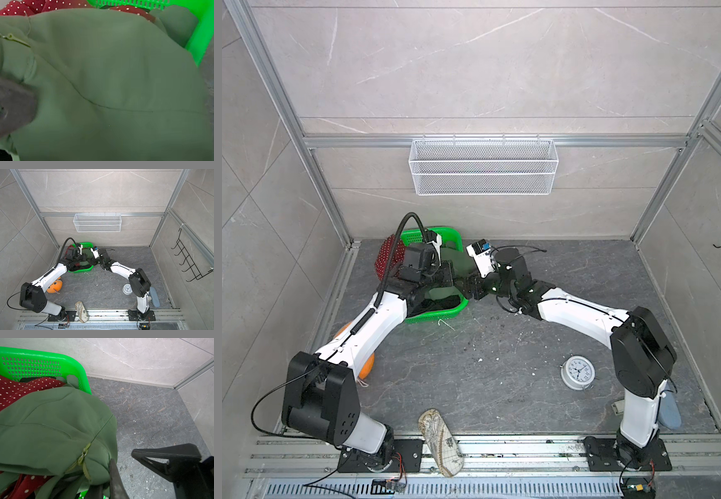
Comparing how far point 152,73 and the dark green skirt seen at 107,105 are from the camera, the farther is point 152,73.
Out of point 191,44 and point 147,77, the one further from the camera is point 191,44.
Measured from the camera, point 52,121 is 111 mm away.
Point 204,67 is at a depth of 364 mm.
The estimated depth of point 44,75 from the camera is 109 mm.
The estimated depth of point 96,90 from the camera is 142 mm.
